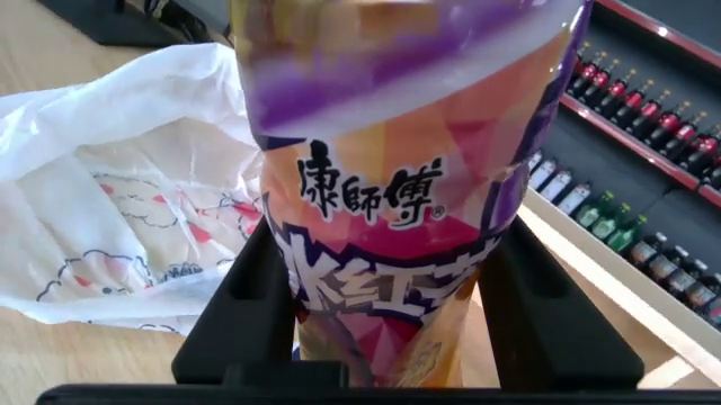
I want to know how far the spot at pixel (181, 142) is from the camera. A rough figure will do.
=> 44 centimeters.
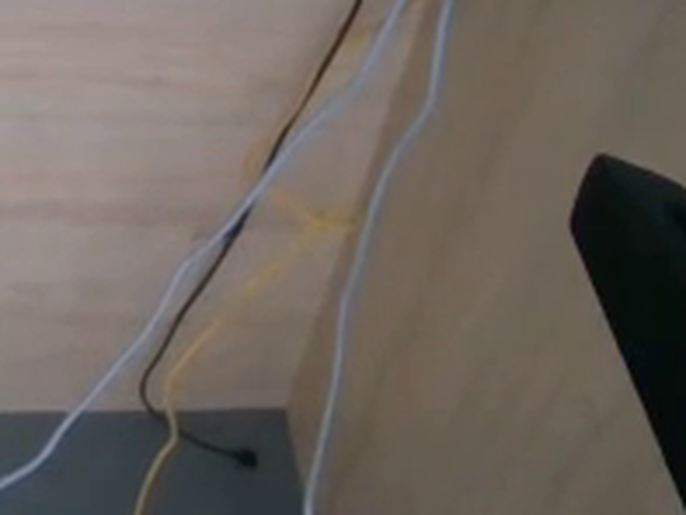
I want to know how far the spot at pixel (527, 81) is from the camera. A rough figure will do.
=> 80 centimeters.
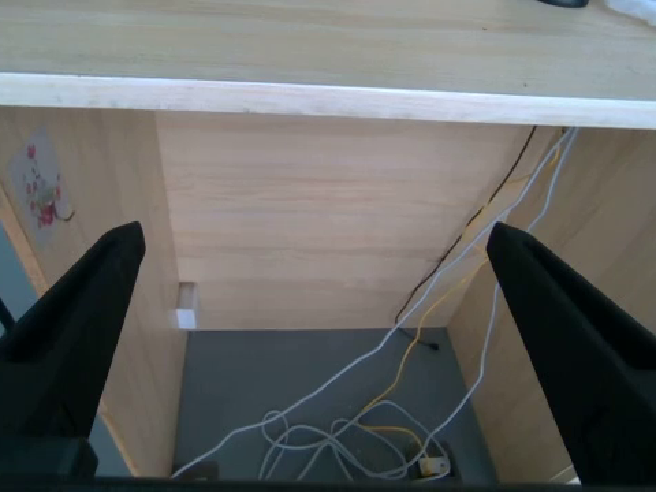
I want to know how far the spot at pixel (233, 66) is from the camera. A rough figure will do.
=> 23 centimeters.
